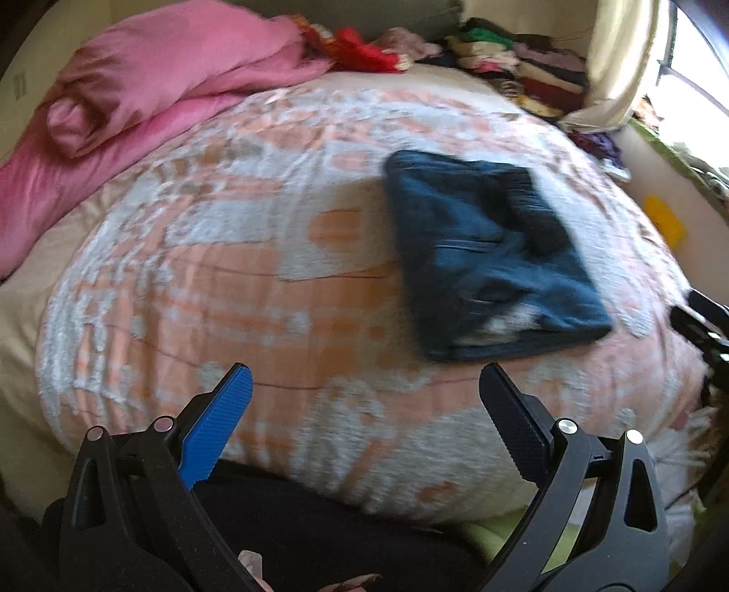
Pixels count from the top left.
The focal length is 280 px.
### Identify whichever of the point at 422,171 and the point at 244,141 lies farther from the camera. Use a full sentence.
Of the point at 422,171 and the point at 244,141, the more distant from the viewpoint is the point at 244,141.

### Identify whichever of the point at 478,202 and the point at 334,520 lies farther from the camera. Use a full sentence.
Of the point at 478,202 and the point at 334,520, the more distant from the viewpoint is the point at 478,202.

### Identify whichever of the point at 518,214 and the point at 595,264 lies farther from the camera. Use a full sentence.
Of the point at 518,214 and the point at 595,264, the more distant from the viewpoint is the point at 595,264.

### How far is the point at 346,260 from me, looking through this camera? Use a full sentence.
The point at 346,260 has a depth from the camera of 8.3 inches.

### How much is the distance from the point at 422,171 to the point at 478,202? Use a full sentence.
In the real scene, the point at 422,171 and the point at 478,202 are separated by 2.0 inches, point to point.

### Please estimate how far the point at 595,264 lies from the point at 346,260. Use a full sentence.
The 3D distance between the point at 595,264 and the point at 346,260 comes to 10.8 inches.

